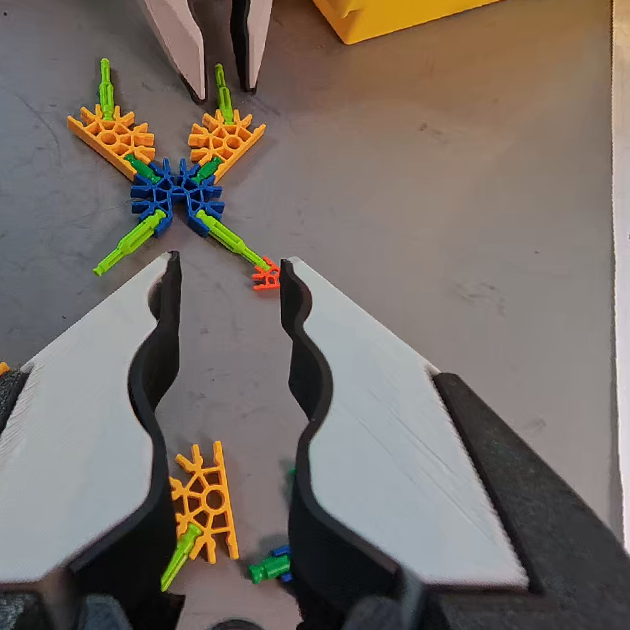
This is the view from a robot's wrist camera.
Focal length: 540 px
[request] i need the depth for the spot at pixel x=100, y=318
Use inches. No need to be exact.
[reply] Approx. 4 in.
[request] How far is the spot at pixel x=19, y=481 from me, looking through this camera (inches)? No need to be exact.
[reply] Approx. 3 in.
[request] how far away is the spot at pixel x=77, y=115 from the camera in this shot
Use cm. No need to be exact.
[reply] Approx. 22 cm.
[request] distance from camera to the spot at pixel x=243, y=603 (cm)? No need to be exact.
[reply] Approx. 17 cm.
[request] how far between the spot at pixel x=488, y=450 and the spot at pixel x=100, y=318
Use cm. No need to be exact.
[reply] Approx. 7 cm.
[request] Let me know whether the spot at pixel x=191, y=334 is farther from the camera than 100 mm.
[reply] Yes.
